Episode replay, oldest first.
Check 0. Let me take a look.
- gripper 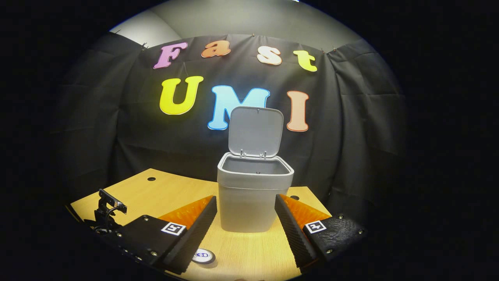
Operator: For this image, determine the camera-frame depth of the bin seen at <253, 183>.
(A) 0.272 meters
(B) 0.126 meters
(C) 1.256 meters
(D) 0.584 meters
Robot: A
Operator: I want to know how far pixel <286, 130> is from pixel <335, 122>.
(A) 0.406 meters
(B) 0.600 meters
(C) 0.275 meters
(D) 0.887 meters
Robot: A
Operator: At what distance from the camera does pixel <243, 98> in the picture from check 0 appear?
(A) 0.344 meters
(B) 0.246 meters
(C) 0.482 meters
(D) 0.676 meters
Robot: D
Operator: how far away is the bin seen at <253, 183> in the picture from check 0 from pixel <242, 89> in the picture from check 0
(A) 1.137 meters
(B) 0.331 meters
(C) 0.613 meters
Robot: C
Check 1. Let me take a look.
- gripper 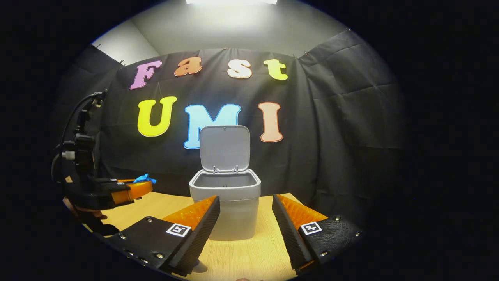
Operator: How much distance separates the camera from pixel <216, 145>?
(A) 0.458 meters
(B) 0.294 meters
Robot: A
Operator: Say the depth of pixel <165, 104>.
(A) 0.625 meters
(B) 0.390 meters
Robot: A
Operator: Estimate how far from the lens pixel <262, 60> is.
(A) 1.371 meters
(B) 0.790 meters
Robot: B
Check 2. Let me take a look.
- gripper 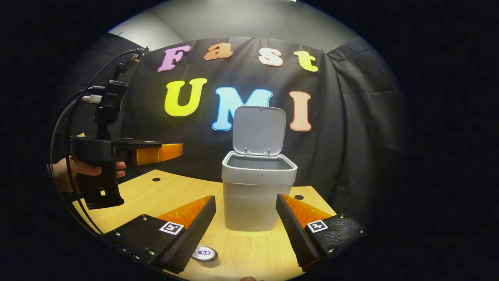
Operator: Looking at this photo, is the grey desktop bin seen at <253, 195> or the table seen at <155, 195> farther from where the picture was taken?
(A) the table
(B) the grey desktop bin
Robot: A
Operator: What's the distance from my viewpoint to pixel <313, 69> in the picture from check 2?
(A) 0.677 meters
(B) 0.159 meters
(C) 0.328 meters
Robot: A
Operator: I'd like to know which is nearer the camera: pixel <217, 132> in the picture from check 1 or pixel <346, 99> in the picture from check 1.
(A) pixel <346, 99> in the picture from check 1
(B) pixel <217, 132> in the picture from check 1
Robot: B
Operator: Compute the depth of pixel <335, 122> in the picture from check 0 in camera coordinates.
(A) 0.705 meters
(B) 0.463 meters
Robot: A
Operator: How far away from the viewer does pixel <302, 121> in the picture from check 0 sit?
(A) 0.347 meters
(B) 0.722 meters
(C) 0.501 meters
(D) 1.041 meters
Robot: B
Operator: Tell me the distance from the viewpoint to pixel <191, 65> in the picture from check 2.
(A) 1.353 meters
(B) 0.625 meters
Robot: B
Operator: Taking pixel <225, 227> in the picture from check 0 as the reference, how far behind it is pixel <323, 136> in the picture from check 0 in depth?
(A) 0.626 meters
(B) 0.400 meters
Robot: B
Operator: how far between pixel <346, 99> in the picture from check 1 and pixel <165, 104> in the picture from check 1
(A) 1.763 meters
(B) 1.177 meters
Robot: B
